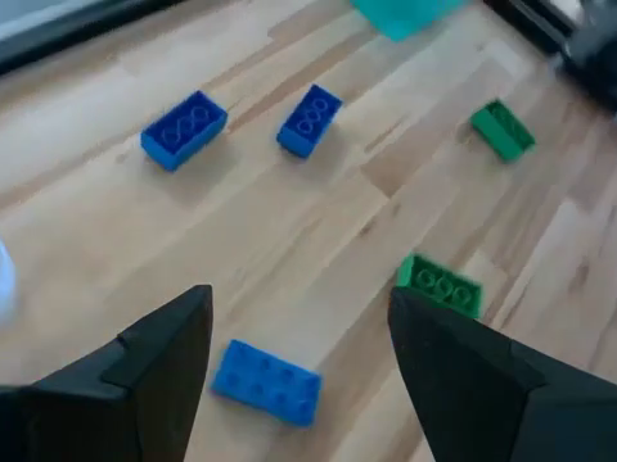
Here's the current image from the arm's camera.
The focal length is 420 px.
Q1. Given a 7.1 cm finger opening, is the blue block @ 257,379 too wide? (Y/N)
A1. N.

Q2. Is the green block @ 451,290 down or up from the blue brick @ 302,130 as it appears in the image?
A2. Down.

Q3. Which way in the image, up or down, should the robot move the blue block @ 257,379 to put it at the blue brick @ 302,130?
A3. Up.

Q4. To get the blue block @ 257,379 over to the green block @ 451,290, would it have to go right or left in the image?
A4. Right.

